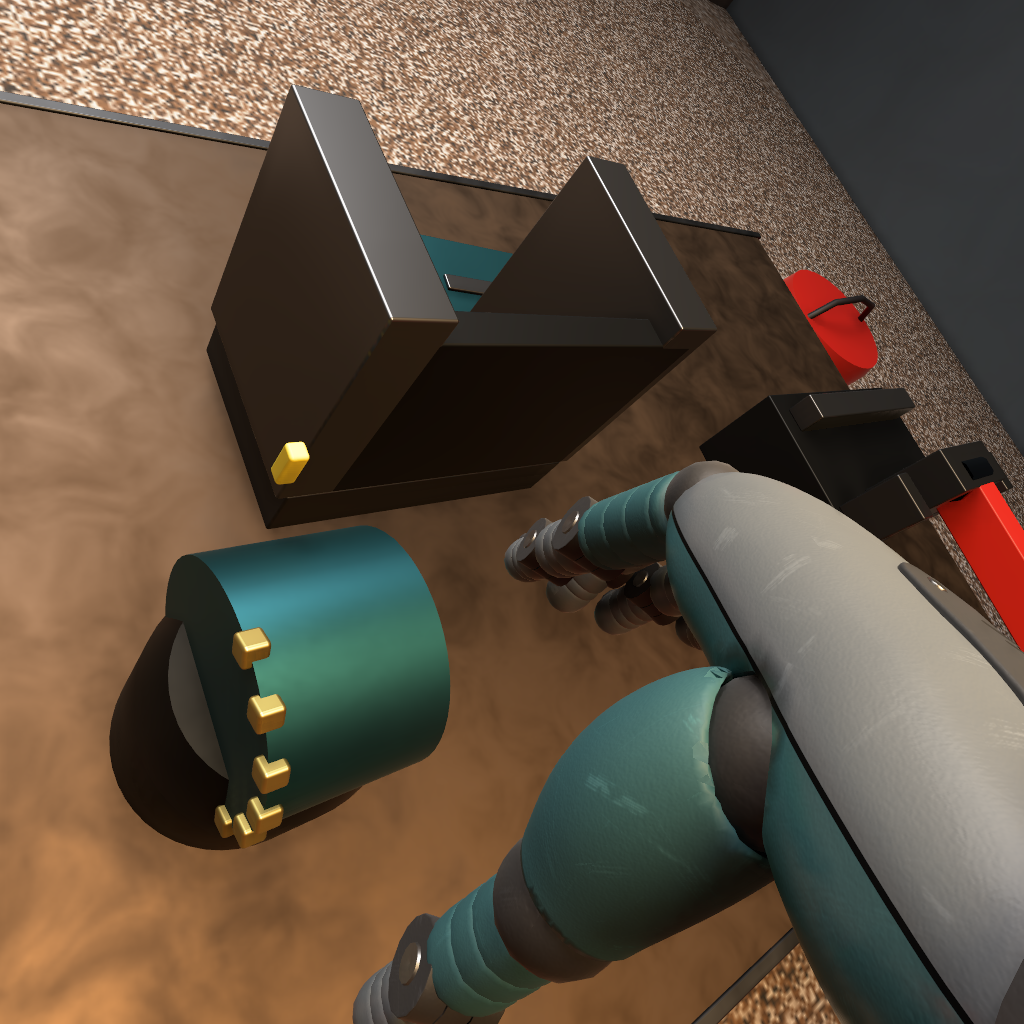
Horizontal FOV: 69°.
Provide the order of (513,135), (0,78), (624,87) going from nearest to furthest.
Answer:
1. (0,78)
2. (513,135)
3. (624,87)

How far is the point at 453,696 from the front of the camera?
56.1 centimetres

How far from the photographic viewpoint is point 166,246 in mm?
610

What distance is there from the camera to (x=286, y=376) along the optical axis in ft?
1.51

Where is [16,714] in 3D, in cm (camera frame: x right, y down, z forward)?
(-27.4, 11.2, 41.1)

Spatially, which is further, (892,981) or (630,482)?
(630,482)

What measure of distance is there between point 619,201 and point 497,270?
295mm

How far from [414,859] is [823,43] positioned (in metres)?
3.69

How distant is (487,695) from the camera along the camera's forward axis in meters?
0.58

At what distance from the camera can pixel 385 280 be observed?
374 millimetres

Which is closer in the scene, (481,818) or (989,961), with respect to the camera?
(989,961)

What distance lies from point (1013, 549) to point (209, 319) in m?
0.80

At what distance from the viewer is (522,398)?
0.51m

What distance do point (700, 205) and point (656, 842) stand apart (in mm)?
2441

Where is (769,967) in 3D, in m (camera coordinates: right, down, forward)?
(0.207, 0.366, 0.598)

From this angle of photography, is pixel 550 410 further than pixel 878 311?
No

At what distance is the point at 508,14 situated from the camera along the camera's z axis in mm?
2158

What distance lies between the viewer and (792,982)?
3.694 feet

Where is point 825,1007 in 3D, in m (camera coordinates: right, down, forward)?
(0.479, 0.757, 1.137)

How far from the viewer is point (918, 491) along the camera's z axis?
0.74m

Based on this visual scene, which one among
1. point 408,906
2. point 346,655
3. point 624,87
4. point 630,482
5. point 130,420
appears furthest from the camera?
point 624,87

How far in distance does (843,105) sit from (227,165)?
3.21 meters

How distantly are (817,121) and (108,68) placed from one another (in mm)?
2926
